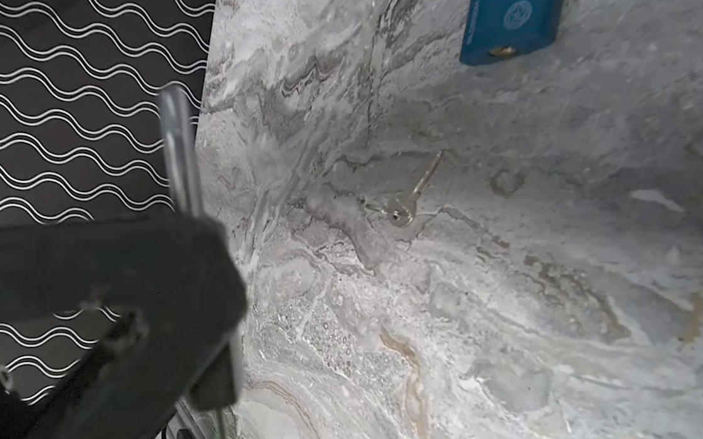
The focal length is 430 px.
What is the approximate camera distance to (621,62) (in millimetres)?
183

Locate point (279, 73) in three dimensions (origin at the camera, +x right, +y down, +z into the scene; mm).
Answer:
(-69, -124, 393)

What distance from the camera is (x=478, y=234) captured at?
0.212 meters

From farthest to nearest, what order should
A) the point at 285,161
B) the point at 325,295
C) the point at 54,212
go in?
the point at 54,212
the point at 285,161
the point at 325,295

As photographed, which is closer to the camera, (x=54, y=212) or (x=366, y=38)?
(x=366, y=38)

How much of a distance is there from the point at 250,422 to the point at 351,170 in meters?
0.212

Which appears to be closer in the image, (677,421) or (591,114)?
(677,421)

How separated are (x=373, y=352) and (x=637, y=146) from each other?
14.2 cm

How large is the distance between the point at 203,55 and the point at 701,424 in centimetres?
66.6

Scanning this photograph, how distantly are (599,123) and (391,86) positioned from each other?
0.117 meters

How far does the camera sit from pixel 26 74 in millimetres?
487

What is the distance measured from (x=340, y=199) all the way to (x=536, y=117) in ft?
0.411

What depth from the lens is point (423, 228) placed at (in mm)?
236

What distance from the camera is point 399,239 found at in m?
0.246

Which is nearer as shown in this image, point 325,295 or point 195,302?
point 195,302

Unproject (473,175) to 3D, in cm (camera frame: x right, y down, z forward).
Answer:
(5.2, -1.8, 22.0)

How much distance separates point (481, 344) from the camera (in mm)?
201

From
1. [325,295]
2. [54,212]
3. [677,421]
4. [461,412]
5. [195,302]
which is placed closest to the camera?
[195,302]

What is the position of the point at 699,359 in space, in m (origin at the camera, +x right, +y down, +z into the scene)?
(0.096, 0.039, 0.151)

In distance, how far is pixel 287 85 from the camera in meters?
0.378

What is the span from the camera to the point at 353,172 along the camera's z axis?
11.30 inches

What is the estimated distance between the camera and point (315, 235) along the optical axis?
308 mm

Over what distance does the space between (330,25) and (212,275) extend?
315mm
